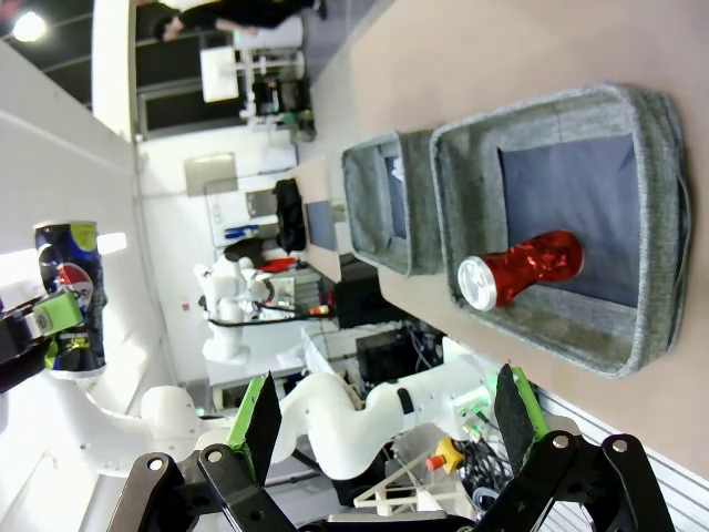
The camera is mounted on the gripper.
**Question:** From where the camera stands, is the point at (240,165) or the point at (358,427) closer?
**Answer:** point at (358,427)

**Question:** Check if the point at (514,416) is closer to camera than the point at (235,208).
**Answer:** yes

**Question:** Compute the norm of the vector from the point at (358,427) to the point at (278,201). Report lengths in feet. Leave out the unit.
**Answer:** 6.4

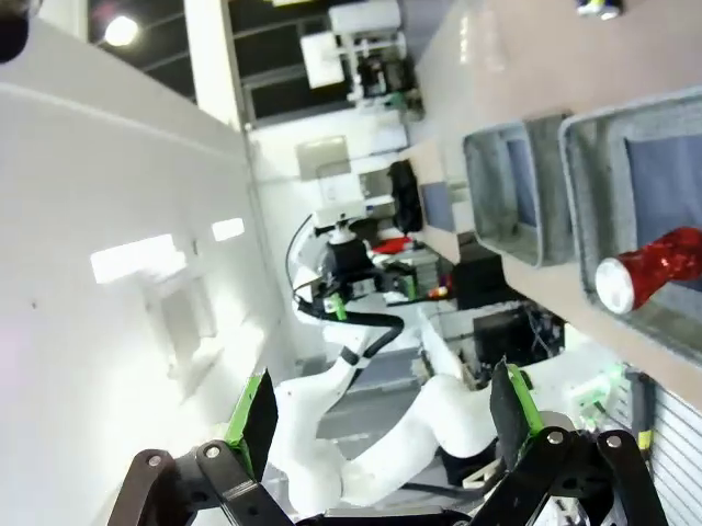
**Question:** From where the camera stands, is the point at (627,133) or the point at (246,162) closer?
**Answer:** point at (627,133)

**Question:** Check if the point at (415,79) is closer to camera than the point at (139,479).
**Answer:** no

**Question:** Compute the norm of the vector from the point at (338,44) to the point at (627,133). Report lengths in feet. Leave out the unit.
**Answer:** 15.4

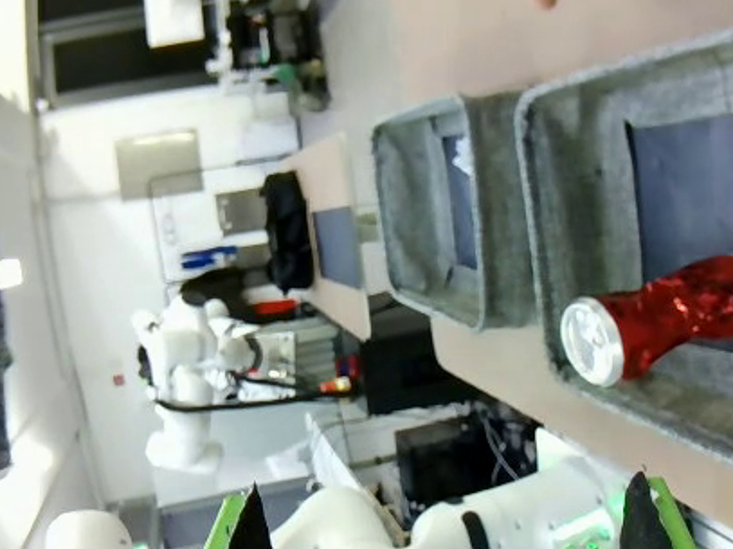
**Question:** From where the camera stands, is the point at (36,150) or the point at (458,476) closer?
**Answer:** point at (458,476)

**Question:** Check if the point at (361,225) is closer to camera than the point at (56,18).
**Answer:** yes

**Question:** Compute the norm of the vector from the point at (458,476) to the point at (36,150). Report lengths in feet. Leave out the unit.
**Answer:** 15.0

